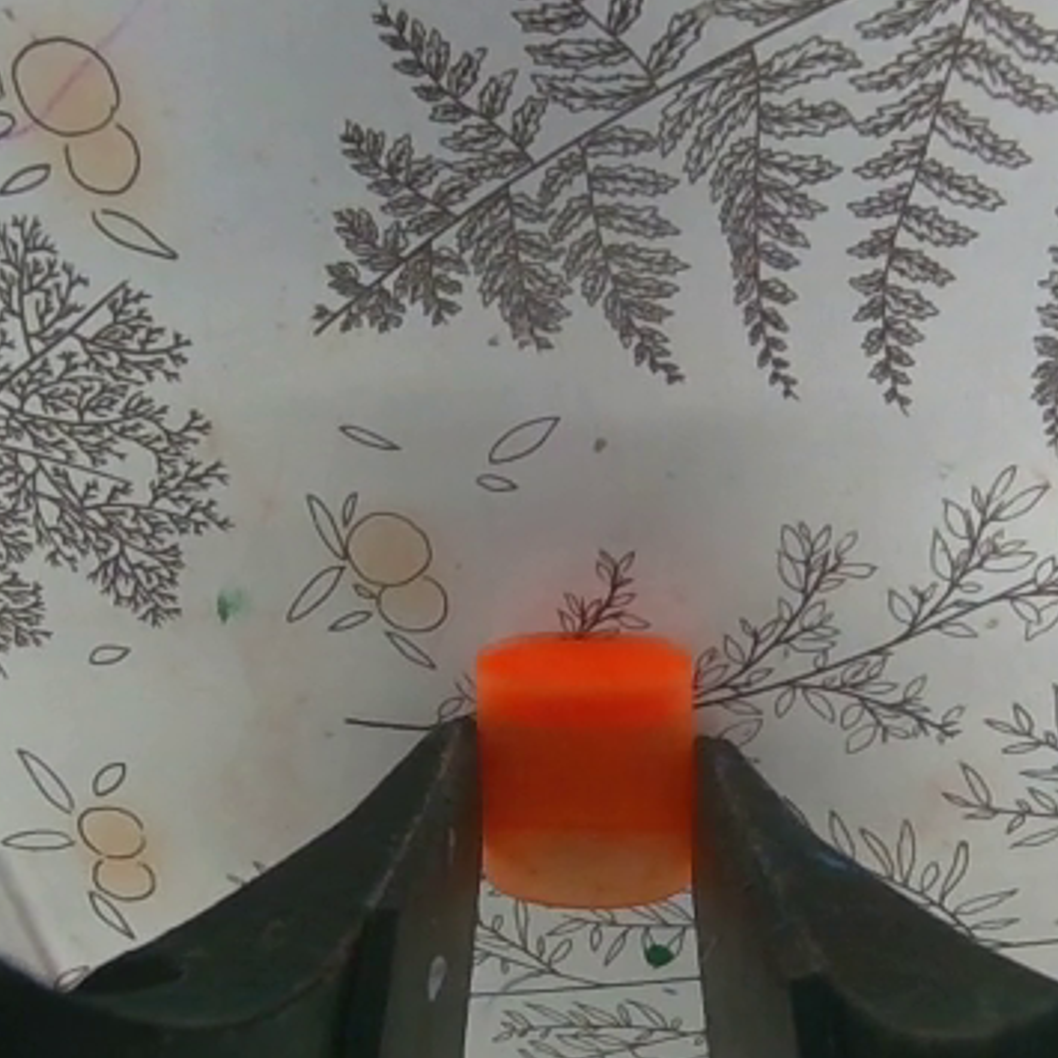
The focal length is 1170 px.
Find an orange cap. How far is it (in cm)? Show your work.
Position in the image: (591, 770)
Edges: (587, 639), (587, 907)
Size in pixels = 907 - 639 = 268 px
True size ≈ 3.4 cm
Distance from the camera = focal length × true size / size in pixels = 1170 × 3.4 / 268 = 14.8 cm
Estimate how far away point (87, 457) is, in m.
0.139
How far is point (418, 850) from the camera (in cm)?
10.3
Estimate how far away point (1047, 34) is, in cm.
11.3
